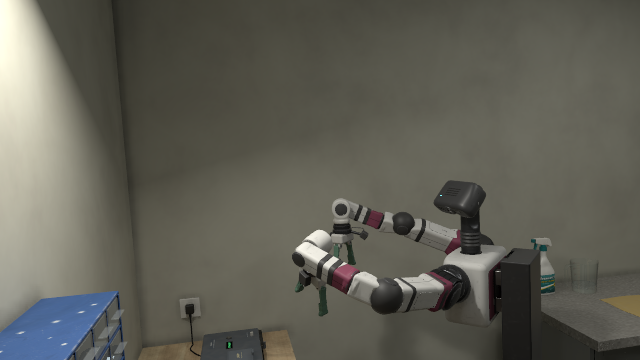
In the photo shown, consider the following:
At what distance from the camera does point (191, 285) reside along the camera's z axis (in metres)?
2.02

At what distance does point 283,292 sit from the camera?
210.1 centimetres

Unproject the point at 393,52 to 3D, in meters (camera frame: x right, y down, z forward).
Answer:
(0.332, -0.576, 2.116)

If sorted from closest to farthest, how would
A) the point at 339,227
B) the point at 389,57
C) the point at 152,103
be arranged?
the point at 339,227 → the point at 152,103 → the point at 389,57

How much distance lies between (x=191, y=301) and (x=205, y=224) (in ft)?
1.11

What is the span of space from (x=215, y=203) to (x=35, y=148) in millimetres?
1000

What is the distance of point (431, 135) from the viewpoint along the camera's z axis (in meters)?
2.18

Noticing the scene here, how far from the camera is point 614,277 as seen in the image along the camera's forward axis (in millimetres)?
2396

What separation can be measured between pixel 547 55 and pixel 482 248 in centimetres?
121.2

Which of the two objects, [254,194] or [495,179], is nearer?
[254,194]

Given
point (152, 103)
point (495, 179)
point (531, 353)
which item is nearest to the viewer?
point (531, 353)

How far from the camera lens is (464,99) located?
2.20m

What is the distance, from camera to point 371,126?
2.12m

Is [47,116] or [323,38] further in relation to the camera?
[323,38]

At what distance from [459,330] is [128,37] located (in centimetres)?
199.5

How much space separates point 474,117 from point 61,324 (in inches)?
74.66

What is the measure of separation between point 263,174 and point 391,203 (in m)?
0.60

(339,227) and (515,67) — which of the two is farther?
(515,67)

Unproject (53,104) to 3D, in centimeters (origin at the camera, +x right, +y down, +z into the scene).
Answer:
(-66.9, -19.0, 117.7)

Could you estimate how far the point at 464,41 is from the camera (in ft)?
7.14

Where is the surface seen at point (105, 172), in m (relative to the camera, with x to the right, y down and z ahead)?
(-0.739, -0.026, 1.616)

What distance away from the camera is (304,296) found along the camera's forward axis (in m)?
2.12

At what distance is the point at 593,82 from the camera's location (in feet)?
7.60
